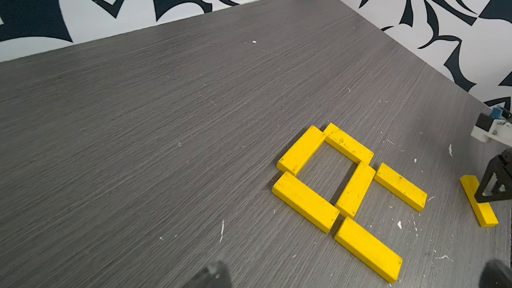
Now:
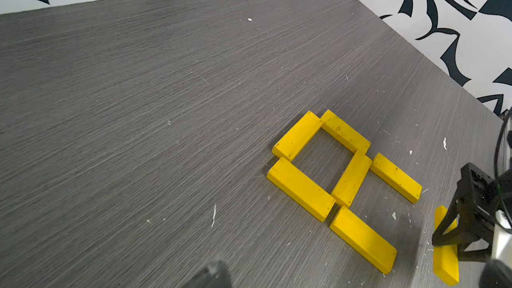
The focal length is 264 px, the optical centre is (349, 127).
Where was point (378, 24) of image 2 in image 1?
[380, 36]
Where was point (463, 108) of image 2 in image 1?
[468, 114]
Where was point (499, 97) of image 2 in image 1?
[507, 100]
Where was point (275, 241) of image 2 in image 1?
[281, 254]
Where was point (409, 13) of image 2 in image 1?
[409, 23]
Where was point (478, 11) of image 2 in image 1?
[478, 16]
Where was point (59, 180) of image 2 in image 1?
[81, 203]
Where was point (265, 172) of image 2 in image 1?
[270, 187]
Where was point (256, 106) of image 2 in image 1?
[261, 124]
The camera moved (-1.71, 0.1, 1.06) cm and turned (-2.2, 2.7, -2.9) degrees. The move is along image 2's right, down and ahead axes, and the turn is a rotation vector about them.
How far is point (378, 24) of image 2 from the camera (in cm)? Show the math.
Match in image 1: (380, 36)
Lens distortion: small, but non-square pixels can throw off triangulation
Depth: about 76.1 cm
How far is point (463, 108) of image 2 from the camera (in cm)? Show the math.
Match in image 1: (468, 114)
Lens distortion: small
Corrected for the turn = (468, 114) rotated by (2.2, -2.7, 2.9) degrees = (454, 110)
Disparity in x = 454 - 463 = -9 px, too small to triangulate
Depth: about 68.8 cm
